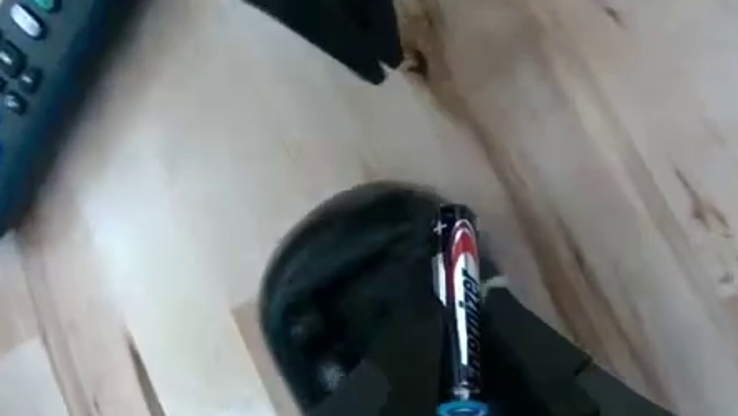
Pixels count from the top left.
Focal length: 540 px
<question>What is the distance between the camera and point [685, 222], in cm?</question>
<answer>12.3 cm</answer>
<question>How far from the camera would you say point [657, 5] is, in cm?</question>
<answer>12.5 cm</answer>
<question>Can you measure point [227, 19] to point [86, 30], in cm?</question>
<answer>4.6 cm</answer>
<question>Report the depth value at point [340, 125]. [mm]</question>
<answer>160 mm</answer>
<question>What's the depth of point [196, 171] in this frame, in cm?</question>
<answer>18.1 cm</answer>
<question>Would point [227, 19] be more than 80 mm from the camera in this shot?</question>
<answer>yes</answer>
